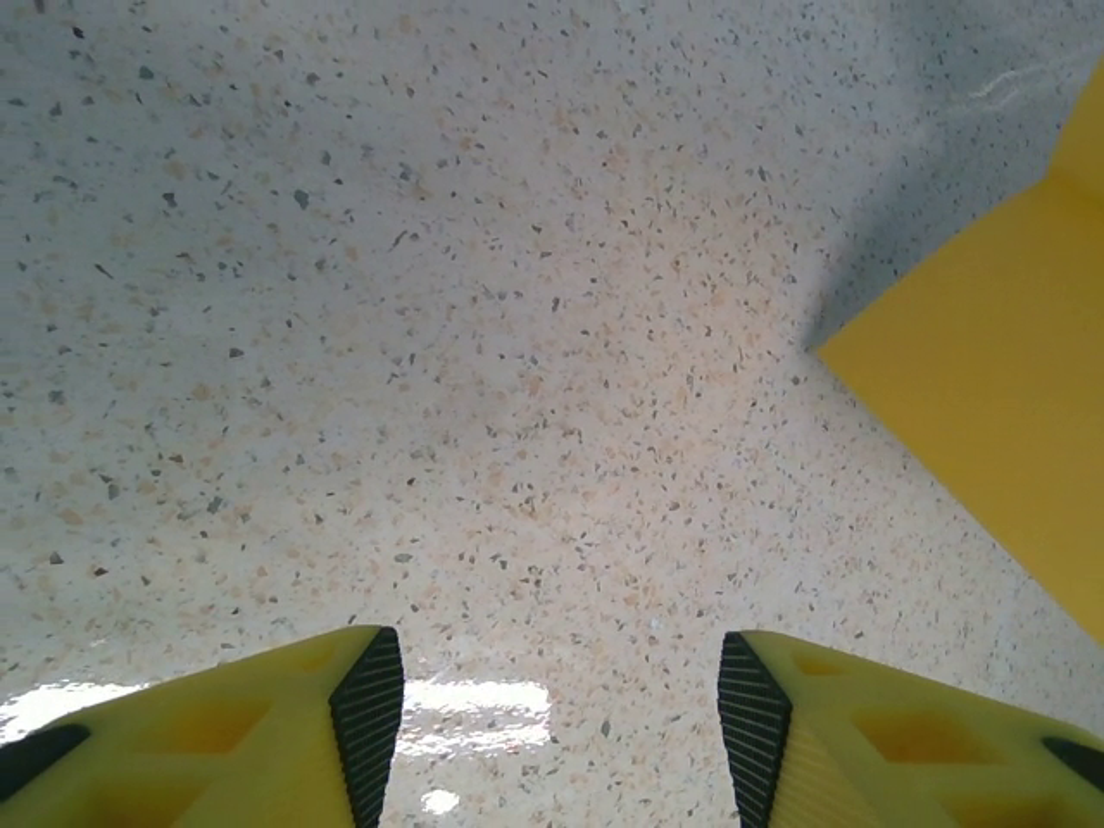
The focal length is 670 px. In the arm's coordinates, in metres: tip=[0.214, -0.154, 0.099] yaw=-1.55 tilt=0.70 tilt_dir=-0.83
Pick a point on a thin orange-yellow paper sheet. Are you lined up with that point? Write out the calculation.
Thin orange-yellow paper sheet: at (978, 357)
Where the gripper would land if lowered straight down: (373, 537)
Error right in the image ≈ 0.178 m
Error up in the image ≈ 0.048 m
Image right, in the arm's axes = (cos(yaw), sin(yaw)) = (cos(-1.55), sin(-1.55)) = (0.021, -1.000)
Image up, in the arm's axes = (-sin(yaw), cos(yaw)) = (1.000, 0.021)
Move = error right * image right + error up * image up = 0.178 * (0.021, -1.000) + 0.048 * (1.000, 0.021) = (0.052, -0.177) m
Goal = tip + move = (0.214, -0.154) + (0.052, -0.177) = (0.266, -0.331) m
Length of the move = sqrt(0.052^2 + (-0.177)^2) = 0.184 m
Lined up (within 0.02 m)? 0.184 >= 0.02, so no
